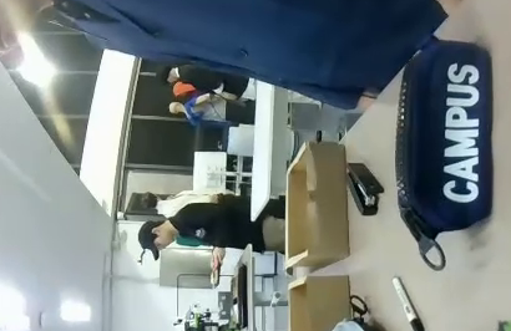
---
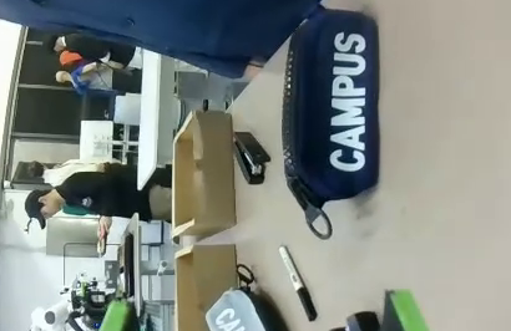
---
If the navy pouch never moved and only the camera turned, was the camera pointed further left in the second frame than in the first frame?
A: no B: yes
A: no
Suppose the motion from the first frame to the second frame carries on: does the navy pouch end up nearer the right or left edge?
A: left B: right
A: left
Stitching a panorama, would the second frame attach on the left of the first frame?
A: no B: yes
A: no
